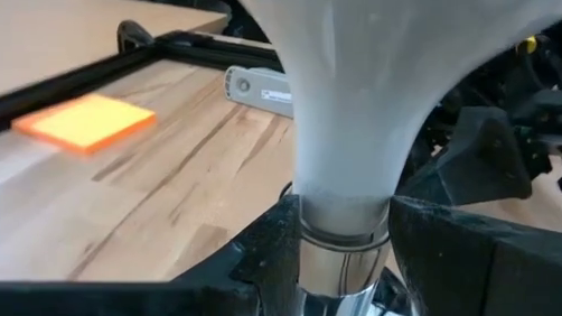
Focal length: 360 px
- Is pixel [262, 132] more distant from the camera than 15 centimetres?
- Yes.
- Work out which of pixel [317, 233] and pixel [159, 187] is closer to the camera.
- Pixel [317, 233].
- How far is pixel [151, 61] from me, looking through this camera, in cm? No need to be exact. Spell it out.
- Forty-seven centimetres.
